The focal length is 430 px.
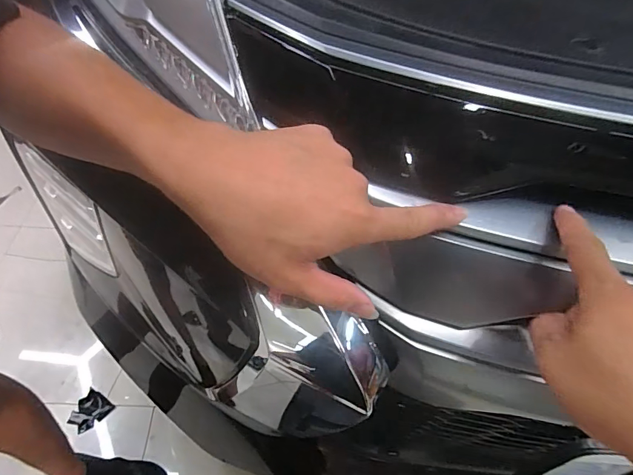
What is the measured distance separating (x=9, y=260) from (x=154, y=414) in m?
0.729

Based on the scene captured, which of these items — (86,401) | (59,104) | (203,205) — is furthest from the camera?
(86,401)

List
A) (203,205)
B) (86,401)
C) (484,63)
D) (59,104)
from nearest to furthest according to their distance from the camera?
1. (203,205)
2. (59,104)
3. (484,63)
4. (86,401)

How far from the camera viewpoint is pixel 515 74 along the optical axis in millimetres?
295

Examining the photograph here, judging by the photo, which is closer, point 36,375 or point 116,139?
point 116,139

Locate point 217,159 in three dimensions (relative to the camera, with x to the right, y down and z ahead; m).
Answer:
(-0.054, -0.043, 0.230)

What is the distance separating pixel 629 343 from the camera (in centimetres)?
21.4

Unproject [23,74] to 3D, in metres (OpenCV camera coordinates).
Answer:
(-0.193, -0.108, 0.274)

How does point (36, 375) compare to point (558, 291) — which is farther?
point (36, 375)

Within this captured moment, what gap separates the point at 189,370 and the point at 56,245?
3.682 feet

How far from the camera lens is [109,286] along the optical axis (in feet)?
1.867

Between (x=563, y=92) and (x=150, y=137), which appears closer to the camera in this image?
(x=150, y=137)

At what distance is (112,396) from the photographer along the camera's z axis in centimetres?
110.6

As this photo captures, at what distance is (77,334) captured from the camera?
47.84 inches

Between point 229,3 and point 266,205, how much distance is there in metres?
0.186

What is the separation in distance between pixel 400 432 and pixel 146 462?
0.738m

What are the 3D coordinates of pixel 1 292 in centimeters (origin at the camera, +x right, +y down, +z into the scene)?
(-96.7, 17.0, 127.2)

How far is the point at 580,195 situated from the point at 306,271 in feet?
0.646

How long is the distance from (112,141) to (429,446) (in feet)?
1.702

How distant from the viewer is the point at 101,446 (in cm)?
102.8

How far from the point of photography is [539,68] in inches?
11.69

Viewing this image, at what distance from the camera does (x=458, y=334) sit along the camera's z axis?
0.325 metres

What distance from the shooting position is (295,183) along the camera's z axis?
0.779 ft
